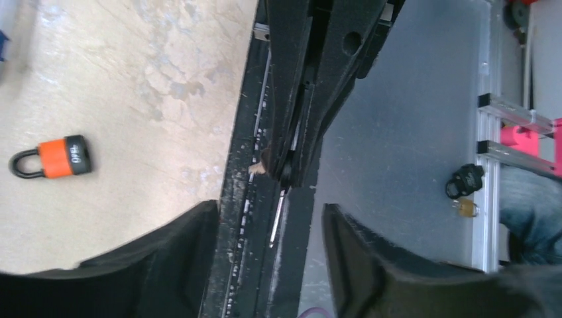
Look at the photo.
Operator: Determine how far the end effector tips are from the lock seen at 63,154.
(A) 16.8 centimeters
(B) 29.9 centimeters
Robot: (B) 29.9 centimeters
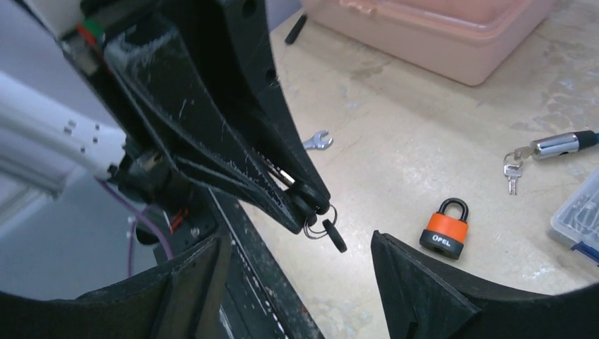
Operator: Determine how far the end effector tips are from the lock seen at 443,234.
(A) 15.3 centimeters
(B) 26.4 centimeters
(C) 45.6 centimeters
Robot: (B) 26.4 centimeters
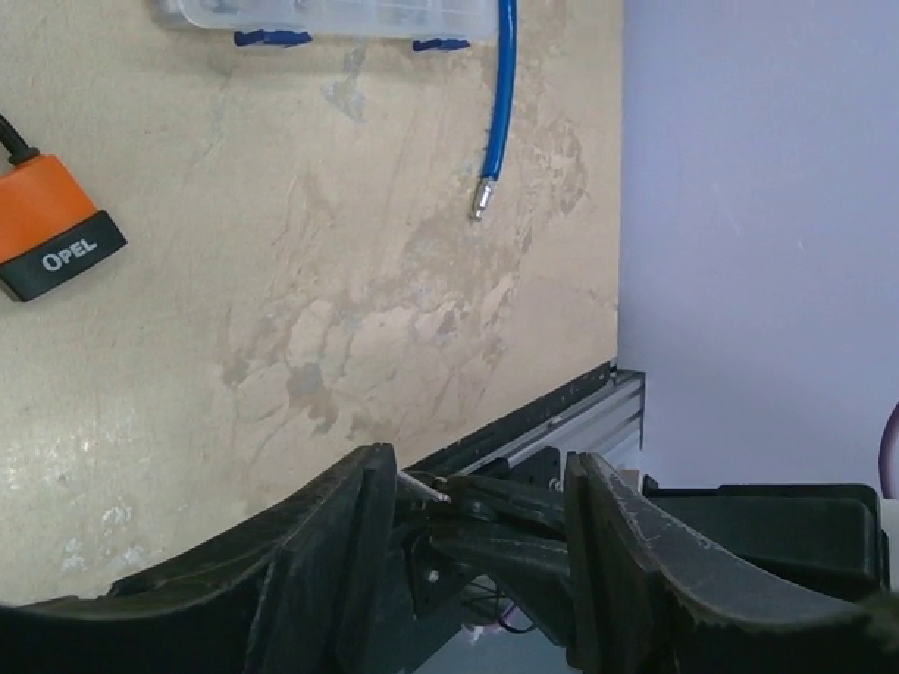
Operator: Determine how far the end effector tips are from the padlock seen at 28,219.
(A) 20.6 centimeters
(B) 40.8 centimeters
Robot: (A) 20.6 centimeters
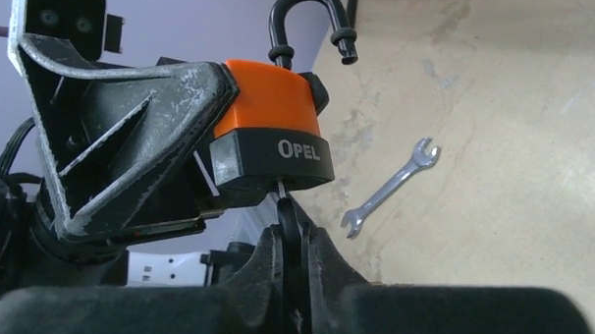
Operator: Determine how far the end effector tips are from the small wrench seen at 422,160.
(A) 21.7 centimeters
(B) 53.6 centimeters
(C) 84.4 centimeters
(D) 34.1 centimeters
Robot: (D) 34.1 centimeters
